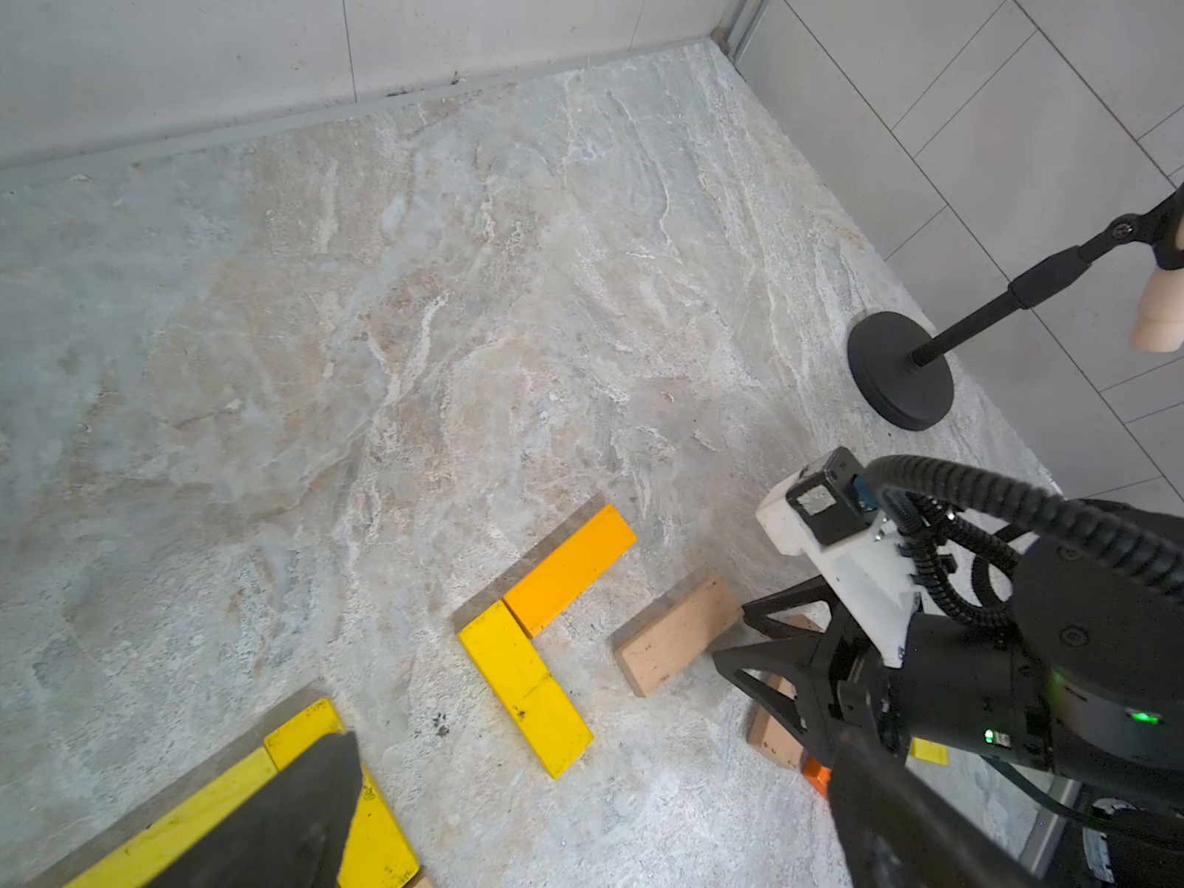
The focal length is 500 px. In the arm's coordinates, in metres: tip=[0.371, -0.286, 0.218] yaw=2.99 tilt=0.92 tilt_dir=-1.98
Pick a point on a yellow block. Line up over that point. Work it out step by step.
Yellow block: at (533, 698)
Spot straight below the gripper: (477, 714)
Offset right in the picture: about 0.028 m
Offset up in the picture: about 0.007 m
Picture right, in the arm's axes = (cos(yaw), sin(yaw)) = (cos(2.99), sin(2.99)) = (-0.989, 0.151)
Picture up, in the arm's axes = (-sin(yaw), cos(yaw)) = (-0.151, -0.989)
Move = offset right * picture right + offset up * picture up = 0.028 * (-0.989, 0.151) + 0.007 * (-0.151, -0.989) = (-0.029, -0.003) m
New position = tip + move = (0.371, -0.286) + (-0.029, -0.003) = (0.342, -0.289) m
Distance to move = sqrt((-0.029)^2 + (-0.003)^2) = 0.029 m
Lined up before moving (within 0.02 m)? 0.029 >= 0.02, so no
